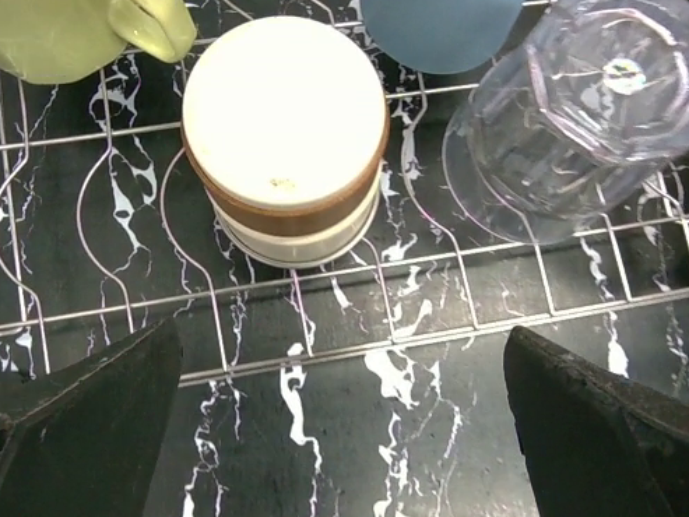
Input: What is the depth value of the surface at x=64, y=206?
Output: 30 cm.
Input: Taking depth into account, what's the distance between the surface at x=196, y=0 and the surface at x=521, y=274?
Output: 25 cm.
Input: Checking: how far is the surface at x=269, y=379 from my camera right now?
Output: 29 cm.
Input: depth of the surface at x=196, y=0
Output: 32 cm.
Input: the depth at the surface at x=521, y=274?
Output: 31 cm.
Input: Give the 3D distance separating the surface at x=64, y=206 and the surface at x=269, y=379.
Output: 15 cm.
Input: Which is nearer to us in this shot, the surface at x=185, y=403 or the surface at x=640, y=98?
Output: The surface at x=640, y=98.
